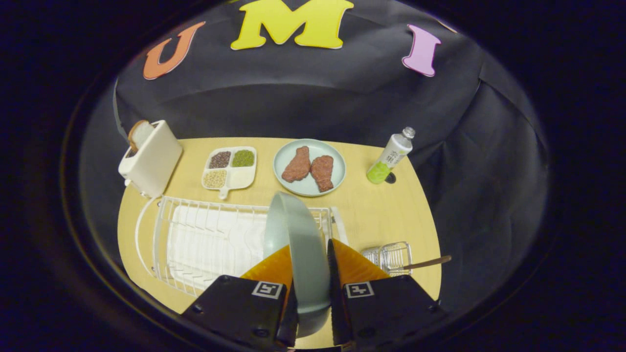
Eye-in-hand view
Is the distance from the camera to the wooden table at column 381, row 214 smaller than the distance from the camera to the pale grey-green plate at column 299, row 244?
no
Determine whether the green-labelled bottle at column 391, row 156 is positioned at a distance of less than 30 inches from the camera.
yes
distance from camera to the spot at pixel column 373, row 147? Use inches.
22.9 inches
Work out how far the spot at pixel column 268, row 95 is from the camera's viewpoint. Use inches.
17.7 inches
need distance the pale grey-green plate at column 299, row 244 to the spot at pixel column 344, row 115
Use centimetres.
59.3 centimetres
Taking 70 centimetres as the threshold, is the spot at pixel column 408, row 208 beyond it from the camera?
no
